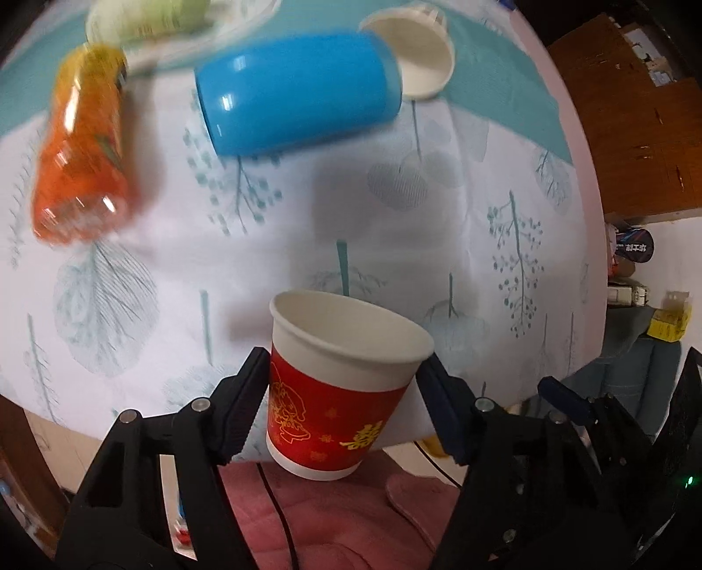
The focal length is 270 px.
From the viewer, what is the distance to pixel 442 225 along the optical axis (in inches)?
7.44

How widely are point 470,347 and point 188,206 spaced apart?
0.741 feet

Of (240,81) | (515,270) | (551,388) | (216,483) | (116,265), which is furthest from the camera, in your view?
(515,270)

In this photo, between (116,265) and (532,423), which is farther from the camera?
(116,265)

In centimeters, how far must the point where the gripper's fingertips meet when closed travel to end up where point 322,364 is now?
4.4

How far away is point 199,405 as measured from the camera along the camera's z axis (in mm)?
73

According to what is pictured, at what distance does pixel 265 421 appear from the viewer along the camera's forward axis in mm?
150

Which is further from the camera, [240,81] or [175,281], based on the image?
[175,281]

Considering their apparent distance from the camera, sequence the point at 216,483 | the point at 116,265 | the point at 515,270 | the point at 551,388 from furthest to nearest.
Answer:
1. the point at 515,270
2. the point at 551,388
3. the point at 116,265
4. the point at 216,483

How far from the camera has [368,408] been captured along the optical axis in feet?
0.305

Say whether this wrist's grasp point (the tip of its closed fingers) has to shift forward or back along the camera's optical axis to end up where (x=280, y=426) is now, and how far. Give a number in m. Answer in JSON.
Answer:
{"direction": "back", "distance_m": 0.026}

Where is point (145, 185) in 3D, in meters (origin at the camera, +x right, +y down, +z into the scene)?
(-0.130, -0.060, 0.133)

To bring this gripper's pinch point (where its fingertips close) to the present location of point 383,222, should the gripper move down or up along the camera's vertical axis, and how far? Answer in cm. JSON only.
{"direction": "up", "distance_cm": 7.1}

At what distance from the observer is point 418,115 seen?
18.9 cm

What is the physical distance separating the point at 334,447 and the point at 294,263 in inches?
4.10

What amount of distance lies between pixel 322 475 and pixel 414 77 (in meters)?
0.274

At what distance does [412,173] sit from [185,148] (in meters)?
0.160

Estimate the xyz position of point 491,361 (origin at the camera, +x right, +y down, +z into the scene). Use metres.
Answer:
(0.126, 0.073, 0.200)

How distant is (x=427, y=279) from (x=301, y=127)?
127 mm

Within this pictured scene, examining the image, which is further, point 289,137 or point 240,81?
point 289,137

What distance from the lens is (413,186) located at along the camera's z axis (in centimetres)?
18.4

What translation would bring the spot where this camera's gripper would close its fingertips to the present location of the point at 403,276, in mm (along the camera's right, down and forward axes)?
(40, -35, 48)

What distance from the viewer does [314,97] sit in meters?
0.115

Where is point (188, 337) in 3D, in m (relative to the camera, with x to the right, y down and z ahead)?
(-0.094, 0.037, 0.140)

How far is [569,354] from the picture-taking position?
0.242 metres

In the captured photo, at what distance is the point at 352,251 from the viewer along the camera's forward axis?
16.9cm

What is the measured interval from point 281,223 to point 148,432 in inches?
5.16
